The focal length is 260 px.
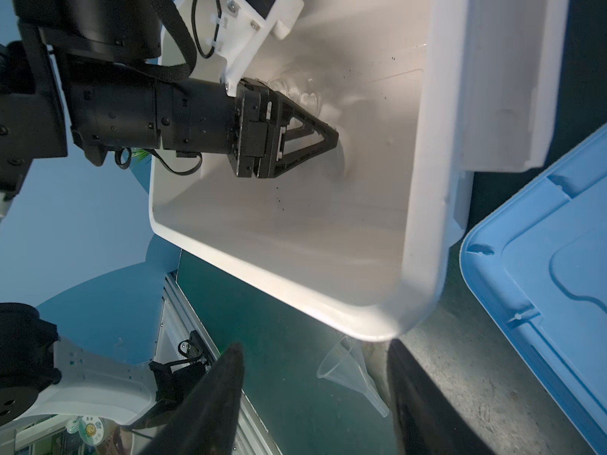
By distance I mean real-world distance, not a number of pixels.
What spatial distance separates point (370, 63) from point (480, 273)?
9.17 inches

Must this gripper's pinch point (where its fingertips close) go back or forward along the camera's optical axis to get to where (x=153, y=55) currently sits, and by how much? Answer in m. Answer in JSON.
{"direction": "forward", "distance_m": 0.067}

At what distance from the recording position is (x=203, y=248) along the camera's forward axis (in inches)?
8.09

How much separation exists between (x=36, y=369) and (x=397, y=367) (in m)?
0.365

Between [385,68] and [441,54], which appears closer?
[441,54]

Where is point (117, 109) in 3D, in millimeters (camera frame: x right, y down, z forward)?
(-125, -75, 170)

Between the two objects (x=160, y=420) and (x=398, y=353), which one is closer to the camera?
(x=398, y=353)

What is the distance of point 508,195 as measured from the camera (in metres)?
0.207

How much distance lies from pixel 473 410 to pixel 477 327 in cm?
6.9

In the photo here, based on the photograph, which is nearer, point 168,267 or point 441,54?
point 441,54

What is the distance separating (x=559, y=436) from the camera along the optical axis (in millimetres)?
193

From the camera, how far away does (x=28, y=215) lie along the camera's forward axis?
0.523 metres

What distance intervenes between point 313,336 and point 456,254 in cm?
21.5

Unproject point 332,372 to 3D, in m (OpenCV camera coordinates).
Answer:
(0.039, 0.173, 0.341)

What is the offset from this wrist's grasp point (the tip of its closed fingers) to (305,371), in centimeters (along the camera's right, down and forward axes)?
(0.3, 14.6, 27.8)

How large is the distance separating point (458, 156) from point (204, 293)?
605 mm

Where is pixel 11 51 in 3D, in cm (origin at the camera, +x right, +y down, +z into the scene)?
(-15.6, -8.8, 13.4)

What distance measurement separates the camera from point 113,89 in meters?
0.164

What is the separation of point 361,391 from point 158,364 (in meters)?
0.367

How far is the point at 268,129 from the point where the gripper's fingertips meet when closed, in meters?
0.156

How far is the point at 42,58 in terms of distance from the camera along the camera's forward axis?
13.2 cm

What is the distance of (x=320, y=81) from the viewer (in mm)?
321

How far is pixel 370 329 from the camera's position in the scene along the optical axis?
4.12 inches

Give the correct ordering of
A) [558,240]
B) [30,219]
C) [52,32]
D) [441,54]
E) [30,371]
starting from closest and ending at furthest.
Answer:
1. [441,54]
2. [52,32]
3. [558,240]
4. [30,371]
5. [30,219]

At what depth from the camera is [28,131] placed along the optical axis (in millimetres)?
149

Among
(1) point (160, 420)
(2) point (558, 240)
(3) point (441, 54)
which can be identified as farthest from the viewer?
(1) point (160, 420)

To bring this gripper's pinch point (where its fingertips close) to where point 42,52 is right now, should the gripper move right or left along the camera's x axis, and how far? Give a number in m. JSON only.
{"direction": "left", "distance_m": 0.139}
